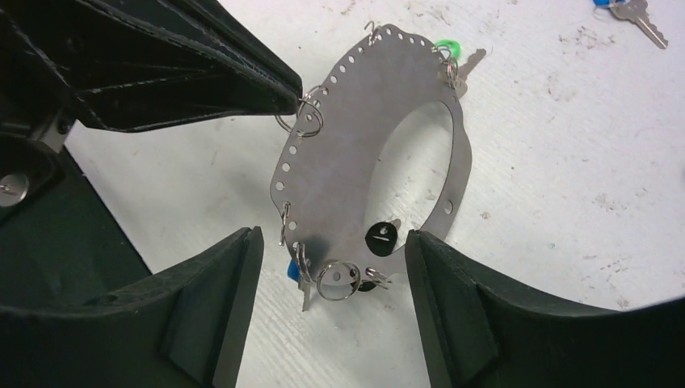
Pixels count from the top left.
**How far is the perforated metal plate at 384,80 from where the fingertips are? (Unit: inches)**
3.9 inches.

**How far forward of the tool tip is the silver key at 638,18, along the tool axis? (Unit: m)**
0.182 meters.

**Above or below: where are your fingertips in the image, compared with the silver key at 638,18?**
Below.

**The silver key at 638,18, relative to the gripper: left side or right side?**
Right.

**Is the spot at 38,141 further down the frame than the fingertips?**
No.

